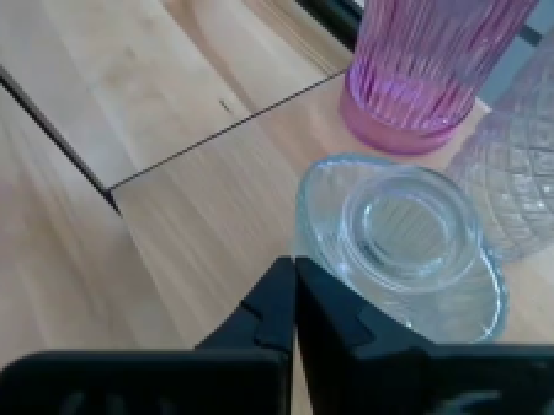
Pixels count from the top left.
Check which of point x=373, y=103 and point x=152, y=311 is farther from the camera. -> point x=152, y=311
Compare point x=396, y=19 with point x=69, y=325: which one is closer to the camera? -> point x=396, y=19
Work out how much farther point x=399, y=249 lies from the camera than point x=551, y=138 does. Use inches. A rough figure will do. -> 1
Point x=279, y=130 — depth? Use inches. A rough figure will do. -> 8
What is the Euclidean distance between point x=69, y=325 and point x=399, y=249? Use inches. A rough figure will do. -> 7
